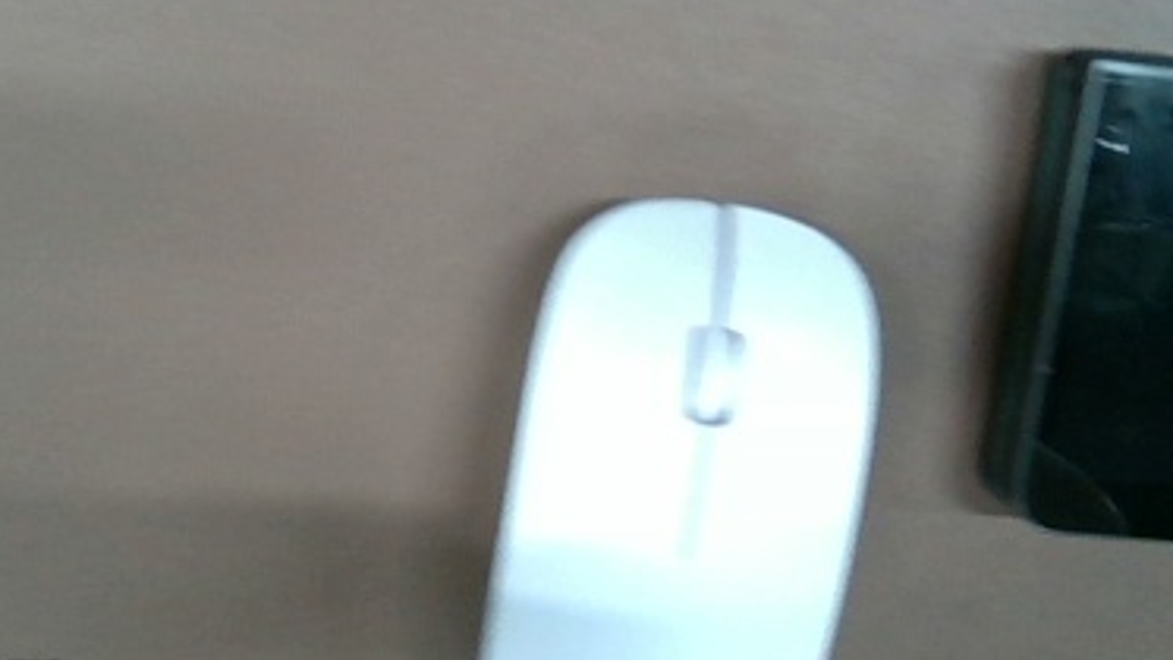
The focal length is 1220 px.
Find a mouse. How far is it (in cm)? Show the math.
Pixel: (702, 372)
Endpoints: (506, 480), (853, 541)
Apparent size = √((853 - 506)² + (541 - 480)²) = 352 px
Actual size ≈ 5.6 cm
Depth = focal length × actual size / apparent size = 1220 × 5.6 / 352 = 19.4 cm
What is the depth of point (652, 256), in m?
0.191
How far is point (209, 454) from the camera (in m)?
0.214
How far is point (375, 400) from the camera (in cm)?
21.4
